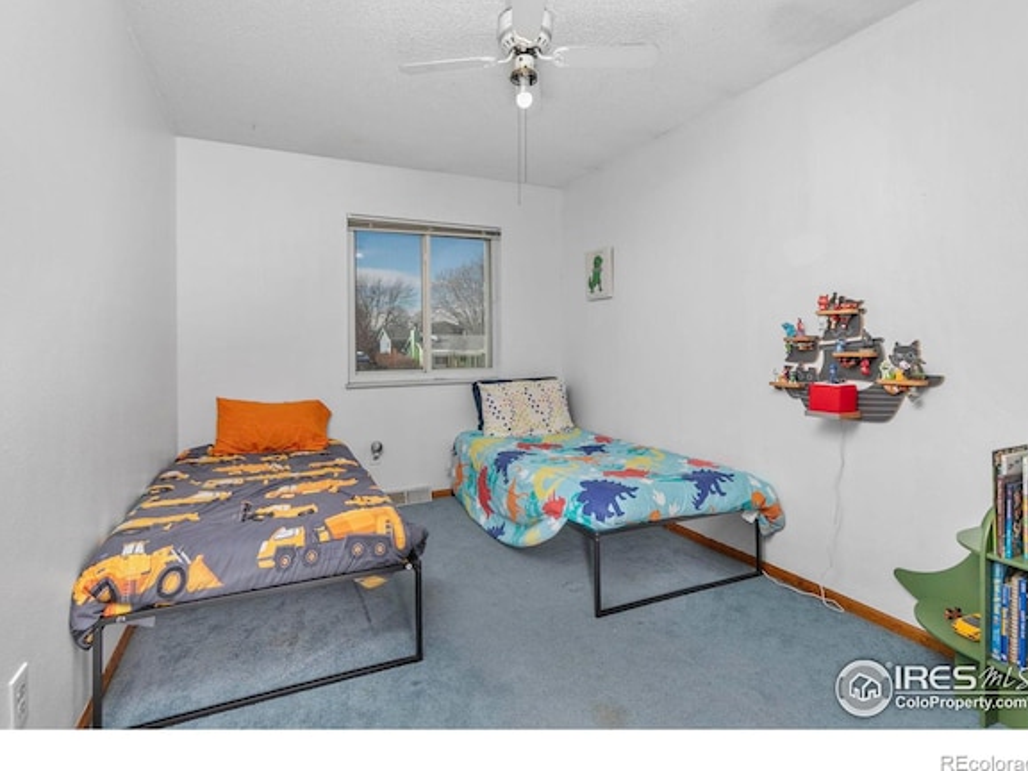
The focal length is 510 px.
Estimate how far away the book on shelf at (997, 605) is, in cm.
157.5
